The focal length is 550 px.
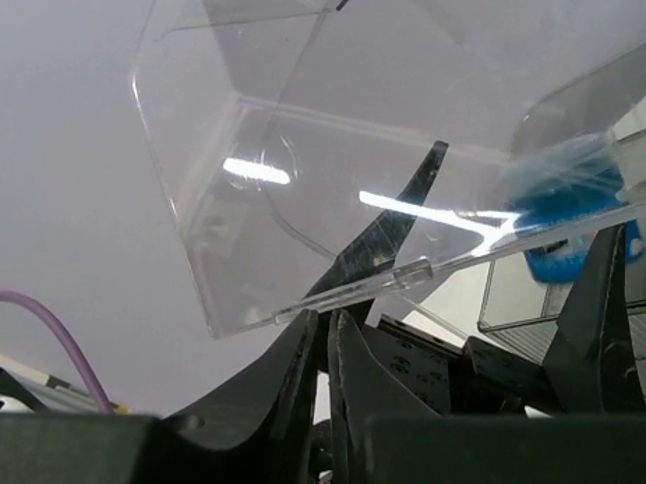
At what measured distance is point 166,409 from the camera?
87.9 cm

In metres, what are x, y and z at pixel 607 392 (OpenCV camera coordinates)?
(0.103, 0.055, 0.190)

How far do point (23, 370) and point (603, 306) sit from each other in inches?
33.60

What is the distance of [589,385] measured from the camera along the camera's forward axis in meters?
0.199

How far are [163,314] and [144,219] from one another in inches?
6.06

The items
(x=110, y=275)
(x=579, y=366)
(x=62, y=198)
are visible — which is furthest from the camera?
(x=110, y=275)

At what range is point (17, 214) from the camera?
2.247 ft

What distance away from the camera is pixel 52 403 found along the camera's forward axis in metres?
0.832

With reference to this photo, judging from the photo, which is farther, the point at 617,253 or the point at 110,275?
the point at 110,275

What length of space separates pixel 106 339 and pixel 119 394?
117mm

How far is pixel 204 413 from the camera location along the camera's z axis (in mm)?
78

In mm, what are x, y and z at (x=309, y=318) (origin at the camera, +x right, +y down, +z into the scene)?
(-3, 20, 139)

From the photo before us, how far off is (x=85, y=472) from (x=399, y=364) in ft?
0.590

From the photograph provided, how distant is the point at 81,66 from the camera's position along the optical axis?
58.3cm

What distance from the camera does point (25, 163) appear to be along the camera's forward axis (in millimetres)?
647

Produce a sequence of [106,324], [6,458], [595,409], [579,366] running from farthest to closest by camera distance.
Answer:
[106,324] → [579,366] → [595,409] → [6,458]

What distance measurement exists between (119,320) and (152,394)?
0.506ft

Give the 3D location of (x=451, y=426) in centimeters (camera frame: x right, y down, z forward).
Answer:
(0.8, 1.1, 3.3)

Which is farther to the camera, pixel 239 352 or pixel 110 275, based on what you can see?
pixel 239 352

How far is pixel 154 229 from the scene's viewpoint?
69.1cm

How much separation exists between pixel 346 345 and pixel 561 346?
0.158 m

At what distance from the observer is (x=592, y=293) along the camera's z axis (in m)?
0.222
